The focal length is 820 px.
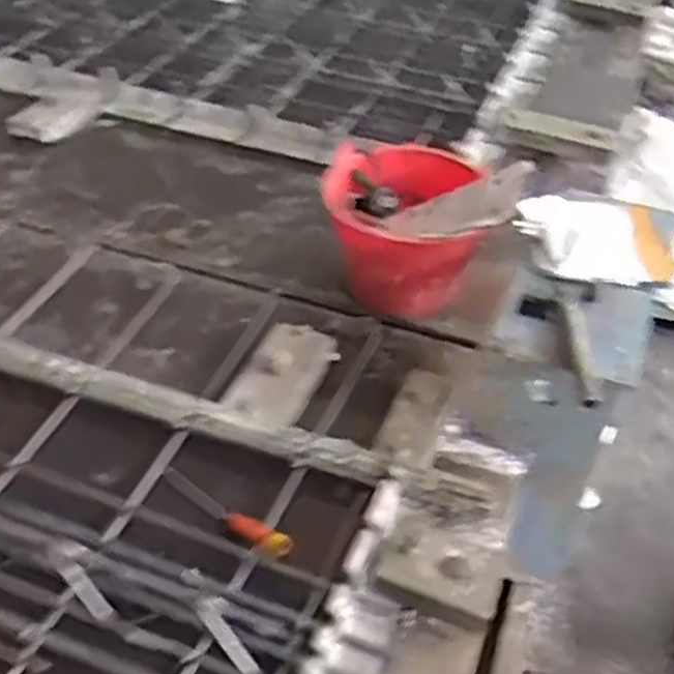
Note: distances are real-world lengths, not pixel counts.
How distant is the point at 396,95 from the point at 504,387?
1.22 metres

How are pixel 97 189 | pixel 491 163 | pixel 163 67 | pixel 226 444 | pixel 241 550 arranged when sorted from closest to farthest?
pixel 241 550
pixel 226 444
pixel 97 189
pixel 491 163
pixel 163 67

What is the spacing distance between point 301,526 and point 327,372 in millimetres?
287

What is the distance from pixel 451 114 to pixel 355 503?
1.35 metres

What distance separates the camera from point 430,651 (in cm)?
103.7

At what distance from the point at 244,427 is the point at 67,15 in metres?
1.61

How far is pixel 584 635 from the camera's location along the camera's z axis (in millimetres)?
1590

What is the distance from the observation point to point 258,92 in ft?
7.59

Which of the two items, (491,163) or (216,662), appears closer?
(216,662)

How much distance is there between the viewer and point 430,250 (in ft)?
4.69

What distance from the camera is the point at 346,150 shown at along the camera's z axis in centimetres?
153.9

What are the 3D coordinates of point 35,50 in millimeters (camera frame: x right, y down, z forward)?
(-829, -791, 2308)

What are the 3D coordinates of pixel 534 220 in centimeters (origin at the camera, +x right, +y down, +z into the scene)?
(34.0, -20.1, 139.8)

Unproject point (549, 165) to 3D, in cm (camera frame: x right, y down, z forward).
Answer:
(56.8, -46.0, 217.5)

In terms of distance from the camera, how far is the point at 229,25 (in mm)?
2567

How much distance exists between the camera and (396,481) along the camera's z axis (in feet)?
3.82

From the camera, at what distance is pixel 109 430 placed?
1.33m

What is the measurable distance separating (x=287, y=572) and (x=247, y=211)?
982mm

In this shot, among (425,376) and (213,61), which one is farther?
(213,61)

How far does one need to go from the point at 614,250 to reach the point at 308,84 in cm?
111.1

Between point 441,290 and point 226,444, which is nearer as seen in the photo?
point 226,444

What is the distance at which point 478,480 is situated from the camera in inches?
49.28

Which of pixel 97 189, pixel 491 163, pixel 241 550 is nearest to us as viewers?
pixel 241 550
